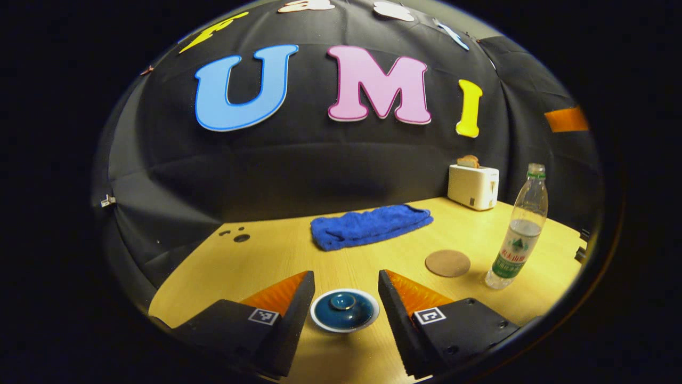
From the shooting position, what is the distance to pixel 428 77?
16.16 inches

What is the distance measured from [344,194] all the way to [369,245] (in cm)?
22.0

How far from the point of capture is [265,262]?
0.325m

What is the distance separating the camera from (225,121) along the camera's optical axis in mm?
335

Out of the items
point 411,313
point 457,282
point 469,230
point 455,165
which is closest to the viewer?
point 411,313

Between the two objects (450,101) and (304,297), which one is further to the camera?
(450,101)

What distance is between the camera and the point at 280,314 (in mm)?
68

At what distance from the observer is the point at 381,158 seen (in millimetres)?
514

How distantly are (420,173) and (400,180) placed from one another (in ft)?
0.295

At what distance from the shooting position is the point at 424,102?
44.8 centimetres

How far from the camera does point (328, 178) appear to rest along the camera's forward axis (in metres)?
0.509

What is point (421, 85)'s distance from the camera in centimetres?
42.0

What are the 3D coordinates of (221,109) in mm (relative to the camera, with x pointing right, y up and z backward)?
(-331, 262, -315)

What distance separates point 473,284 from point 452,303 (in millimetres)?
229

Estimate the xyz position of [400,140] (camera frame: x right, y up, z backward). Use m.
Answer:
(0.174, 0.196, -0.497)

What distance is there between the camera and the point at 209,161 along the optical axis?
384 millimetres

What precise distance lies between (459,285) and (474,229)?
256 mm

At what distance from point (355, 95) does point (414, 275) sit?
0.507 metres

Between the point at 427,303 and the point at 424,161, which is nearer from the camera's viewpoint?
the point at 427,303

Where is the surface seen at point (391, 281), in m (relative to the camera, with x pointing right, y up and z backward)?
(0.036, -0.076, -0.117)

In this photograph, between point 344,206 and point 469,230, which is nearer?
point 469,230

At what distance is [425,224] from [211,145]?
0.663 m

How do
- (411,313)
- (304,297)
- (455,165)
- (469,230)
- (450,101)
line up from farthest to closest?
(455,165), (450,101), (469,230), (304,297), (411,313)
